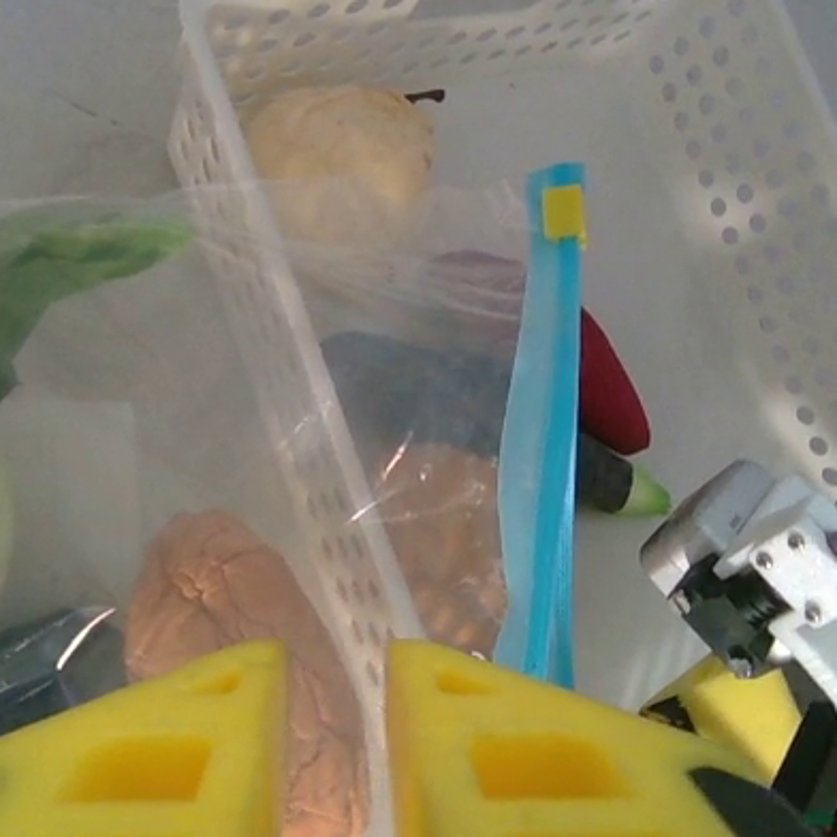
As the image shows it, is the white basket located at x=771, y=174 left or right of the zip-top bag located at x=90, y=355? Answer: Right.
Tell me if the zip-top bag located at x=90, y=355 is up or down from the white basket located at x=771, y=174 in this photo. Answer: Down.
